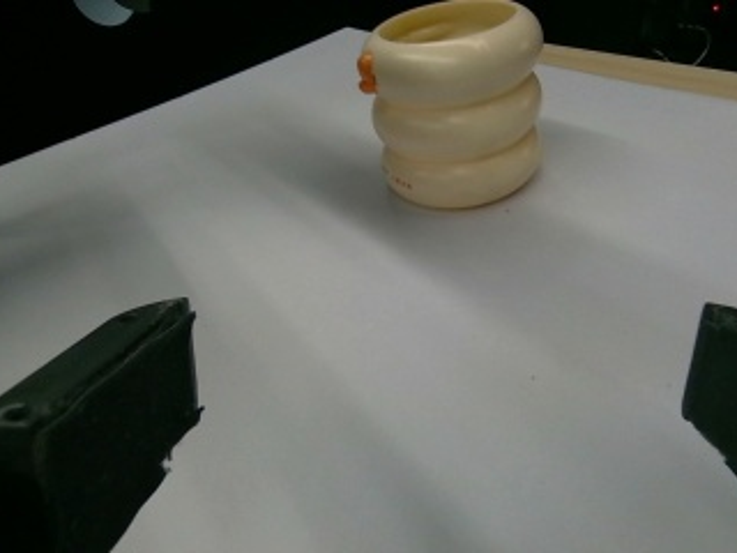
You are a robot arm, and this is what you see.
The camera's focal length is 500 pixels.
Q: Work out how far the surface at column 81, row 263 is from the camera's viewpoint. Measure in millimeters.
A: Maybe 355mm.
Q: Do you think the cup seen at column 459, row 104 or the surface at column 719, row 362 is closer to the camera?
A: The surface at column 719, row 362 is closer to the camera.
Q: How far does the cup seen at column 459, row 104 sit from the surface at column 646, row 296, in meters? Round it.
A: Straight line: 0.13m.
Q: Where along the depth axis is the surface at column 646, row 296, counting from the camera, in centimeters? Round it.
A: I'd say 23cm.
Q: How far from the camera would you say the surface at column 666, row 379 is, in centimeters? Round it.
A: It's 19cm away.
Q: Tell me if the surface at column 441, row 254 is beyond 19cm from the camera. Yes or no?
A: yes
